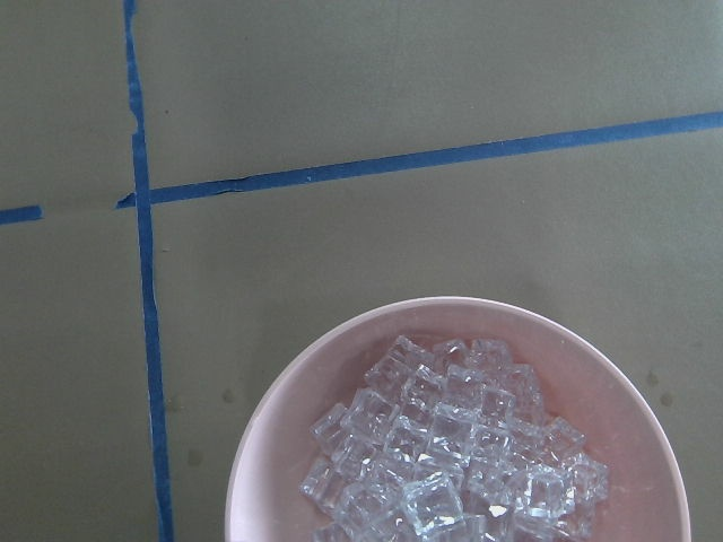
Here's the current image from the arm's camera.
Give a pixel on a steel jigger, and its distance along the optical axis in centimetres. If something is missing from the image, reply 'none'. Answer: none
